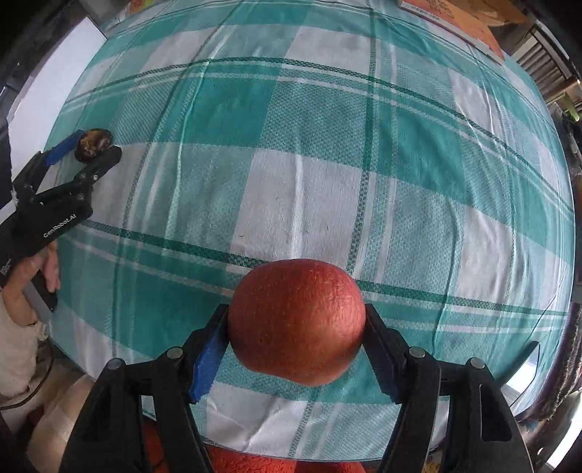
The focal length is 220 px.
Question: Can you tell how far the surface at 320,231 is from the camera? Tell me briefly.
Answer: Estimated at 14.1 centimetres.

Question: Distance of the surface at 130,218 from the lens? Tell me briefly.
Answer: Roughly 14.1 centimetres from the viewpoint.

Question: At what distance from the camera does the surface at 417,418 appear? Answer in a sentence.
Answer: It's roughly 4.0 centimetres from the lens.

Question: i need the depth for the surface at 253,126
Tell me briefly.
Answer: Approximately 14.3 centimetres.

Question: Determine whether the surface at 227,109 or the red apple located at 296,320 is closer to the camera. Tell me briefly.
Answer: The red apple located at 296,320.

Question: How far is the surface at 193,121 from where the picture was taken? Answer in a sentence.
Answer: The surface at 193,121 sits about 14.4 centimetres away.

